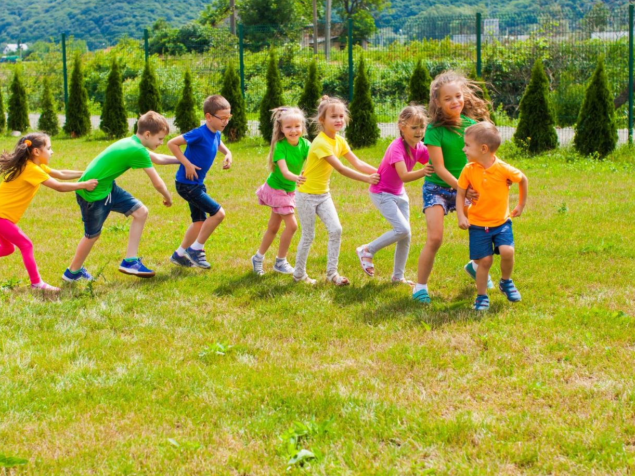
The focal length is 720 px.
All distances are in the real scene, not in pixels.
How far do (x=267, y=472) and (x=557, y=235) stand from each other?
5412 mm

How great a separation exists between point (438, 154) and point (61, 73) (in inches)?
770

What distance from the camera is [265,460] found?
3483 millimetres

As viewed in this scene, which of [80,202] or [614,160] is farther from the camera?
[614,160]

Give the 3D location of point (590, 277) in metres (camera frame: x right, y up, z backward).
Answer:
(2.36, -0.34, -6.40)

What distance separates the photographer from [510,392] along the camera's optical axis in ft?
13.9

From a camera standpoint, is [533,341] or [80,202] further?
[80,202]

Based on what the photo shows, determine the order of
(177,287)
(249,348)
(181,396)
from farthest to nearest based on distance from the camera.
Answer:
(177,287)
(249,348)
(181,396)

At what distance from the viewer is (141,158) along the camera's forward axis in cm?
643

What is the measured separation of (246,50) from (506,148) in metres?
8.13

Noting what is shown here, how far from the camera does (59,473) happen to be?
3.34 m

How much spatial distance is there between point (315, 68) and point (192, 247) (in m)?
10.8

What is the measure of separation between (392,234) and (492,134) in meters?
1.35

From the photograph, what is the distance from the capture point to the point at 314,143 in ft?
20.5

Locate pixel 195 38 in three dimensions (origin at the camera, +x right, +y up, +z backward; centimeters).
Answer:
(-391, 638, -2279)

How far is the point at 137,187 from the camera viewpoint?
1127 centimetres

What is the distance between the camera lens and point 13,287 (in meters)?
6.22

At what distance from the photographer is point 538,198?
32.9 ft

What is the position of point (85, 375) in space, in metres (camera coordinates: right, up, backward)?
(-1.46, -0.87, -4.46)

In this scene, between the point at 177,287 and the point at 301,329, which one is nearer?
the point at 301,329

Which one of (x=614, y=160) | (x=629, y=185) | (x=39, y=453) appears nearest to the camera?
(x=39, y=453)

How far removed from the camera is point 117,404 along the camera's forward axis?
407 cm

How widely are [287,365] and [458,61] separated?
1582cm
